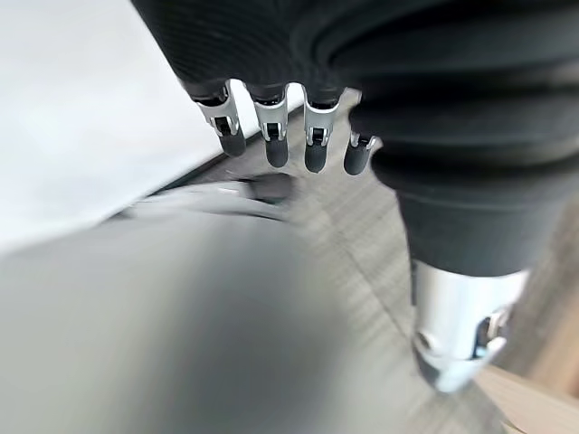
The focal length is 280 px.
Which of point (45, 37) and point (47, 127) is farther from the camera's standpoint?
point (47, 127)

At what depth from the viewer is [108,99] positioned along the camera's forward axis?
0.363m

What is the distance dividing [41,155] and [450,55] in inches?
18.85

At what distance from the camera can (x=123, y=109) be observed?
38.3cm

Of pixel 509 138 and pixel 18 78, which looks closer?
pixel 509 138

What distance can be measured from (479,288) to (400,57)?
48 mm

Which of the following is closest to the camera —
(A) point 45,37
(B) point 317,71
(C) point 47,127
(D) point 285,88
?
(B) point 317,71

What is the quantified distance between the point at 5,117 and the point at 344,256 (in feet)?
2.003

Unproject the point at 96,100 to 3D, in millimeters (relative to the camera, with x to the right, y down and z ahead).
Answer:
(-249, -166, 355)

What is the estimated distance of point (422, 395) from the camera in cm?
76.0

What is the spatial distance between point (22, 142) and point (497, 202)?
476mm

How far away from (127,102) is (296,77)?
0.405 m

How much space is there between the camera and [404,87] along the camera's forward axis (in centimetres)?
5.0

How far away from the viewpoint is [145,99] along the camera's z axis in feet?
1.282

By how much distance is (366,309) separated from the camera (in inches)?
27.86

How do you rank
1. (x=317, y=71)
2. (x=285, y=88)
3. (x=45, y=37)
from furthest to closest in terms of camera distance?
(x=45, y=37) > (x=285, y=88) > (x=317, y=71)

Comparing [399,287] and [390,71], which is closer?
[390,71]

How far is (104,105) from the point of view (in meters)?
0.365

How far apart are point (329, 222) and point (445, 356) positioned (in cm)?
61.1

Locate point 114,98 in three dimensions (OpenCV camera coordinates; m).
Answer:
(-0.233, -0.174, 0.365)

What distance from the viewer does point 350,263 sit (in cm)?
69.6

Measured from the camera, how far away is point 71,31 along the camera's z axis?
0.957 ft

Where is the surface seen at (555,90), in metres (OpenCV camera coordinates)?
(0.037, -0.020, 0.040)
